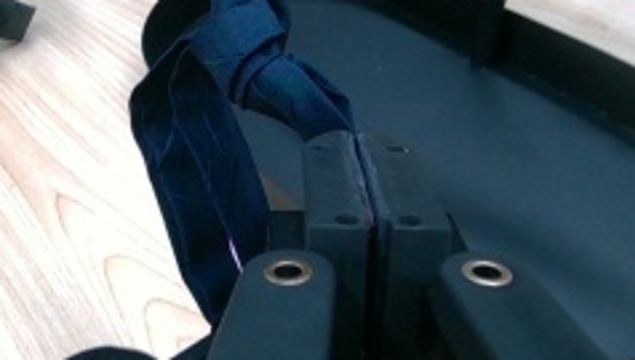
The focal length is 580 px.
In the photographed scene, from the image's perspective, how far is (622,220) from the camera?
236mm

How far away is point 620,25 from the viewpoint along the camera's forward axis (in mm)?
326

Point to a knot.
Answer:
(257, 68)

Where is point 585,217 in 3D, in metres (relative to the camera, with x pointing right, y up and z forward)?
(0.109, -0.015, 0.238)

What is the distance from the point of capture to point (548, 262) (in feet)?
0.738

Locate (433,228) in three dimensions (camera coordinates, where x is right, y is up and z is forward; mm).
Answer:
(16, -7, 81)

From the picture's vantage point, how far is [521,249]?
0.753 ft

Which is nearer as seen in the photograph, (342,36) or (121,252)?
(121,252)

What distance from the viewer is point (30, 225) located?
250mm

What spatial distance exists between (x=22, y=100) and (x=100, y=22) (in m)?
0.075

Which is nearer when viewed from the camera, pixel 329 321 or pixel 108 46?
pixel 329 321

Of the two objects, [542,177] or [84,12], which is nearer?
[542,177]

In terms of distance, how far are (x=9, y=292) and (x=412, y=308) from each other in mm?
201

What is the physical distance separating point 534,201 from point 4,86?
0.280 m

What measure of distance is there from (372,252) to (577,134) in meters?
0.217

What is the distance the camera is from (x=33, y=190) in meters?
0.263

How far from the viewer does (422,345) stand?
8.3 cm

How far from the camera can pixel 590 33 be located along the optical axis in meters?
0.322
